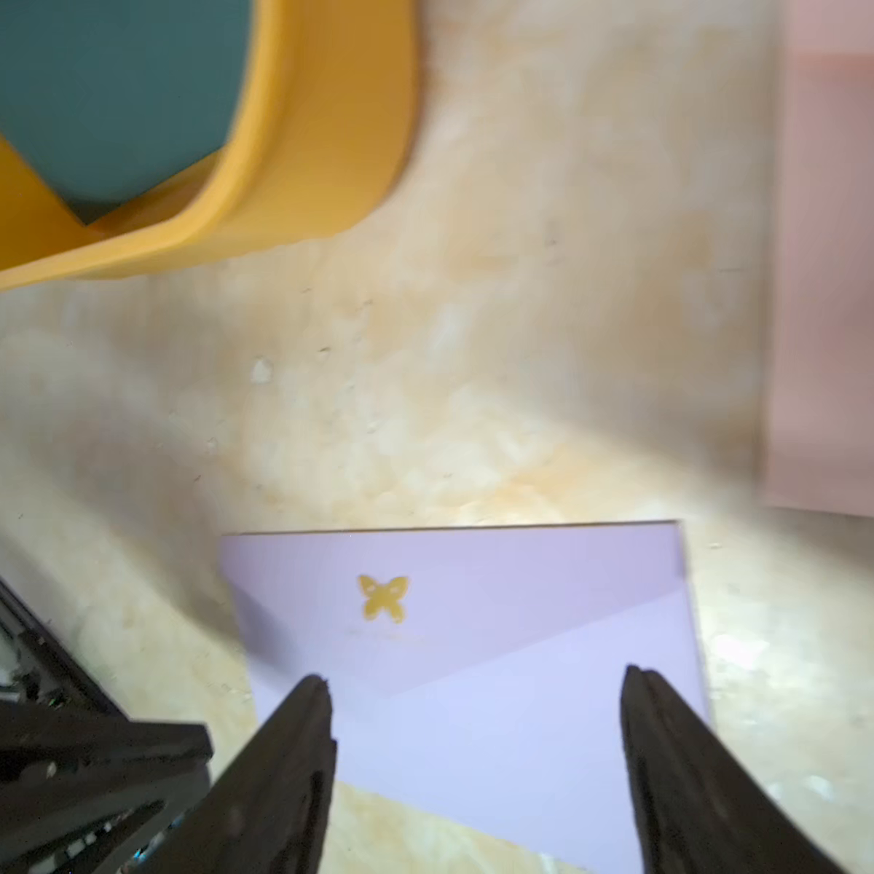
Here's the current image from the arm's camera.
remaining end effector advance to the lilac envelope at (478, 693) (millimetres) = 57
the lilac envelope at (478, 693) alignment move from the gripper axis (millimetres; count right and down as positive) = [-1, 77]
